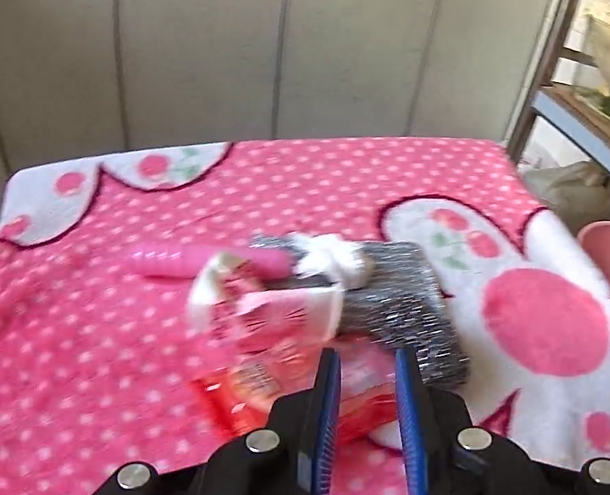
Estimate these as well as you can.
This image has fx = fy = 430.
Between the pink dotted fleece cloth at column 63, row 372 and pixel column 380, row 148, the object deeper in the scene is pixel column 380, row 148.
The scene depth at pixel column 482, row 410 is 22 centimetres.
From the lens, pixel column 271, row 300 is about 22 centimetres away.
Pixel column 356, row 126 has a depth from the camera of 116 centimetres.
The estimated depth of pixel column 272, row 57 from the camera is 97 centimetres.
Measured point to point, pixel column 380, row 148 and pixel column 602, row 363 are 28 centimetres apart.
